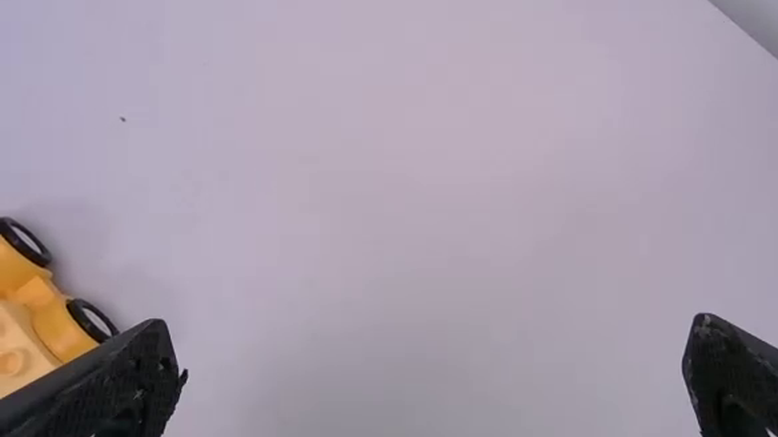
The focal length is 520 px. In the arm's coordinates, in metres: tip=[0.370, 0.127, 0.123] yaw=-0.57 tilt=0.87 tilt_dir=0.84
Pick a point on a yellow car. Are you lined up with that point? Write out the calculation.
Yellow car: pixel (48, 328)
Where the gripper would land if it went straight down: (366, 364)
Error right in the image ≈ -0.125 m
Error up in the image ≈ 0.011 m
Image right, in the arm's axes = (cos(yaw), sin(yaw)) = (cos(-0.57), sin(-0.57)) = (0.842, -0.540)
Image up, in the arm's axes = (-sin(yaw), cos(yaw)) = (0.540, 0.842)
Move = error right × image right + error up × image up = -0.125 × (0.842, -0.540) + 0.011 × (0.540, 0.842) = (-0.099, 0.077) m
Target = tip + move = (0.370, 0.127) + (-0.099, 0.077) = (0.271, 0.204) m
Distance to move = √((-0.099)² + 0.077²) = 0.125 m
Lined up (within 0.02 m)? 0.125 ≥ 0.02, so no
